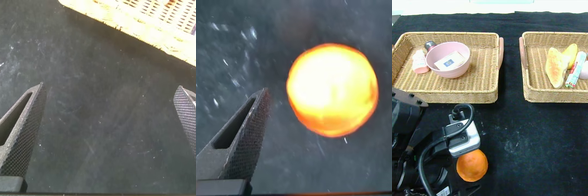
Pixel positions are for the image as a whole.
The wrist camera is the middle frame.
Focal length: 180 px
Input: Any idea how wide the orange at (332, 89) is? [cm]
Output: Best guess: 6.2 cm.
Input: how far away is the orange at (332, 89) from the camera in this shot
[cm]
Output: Around 11.0 cm.
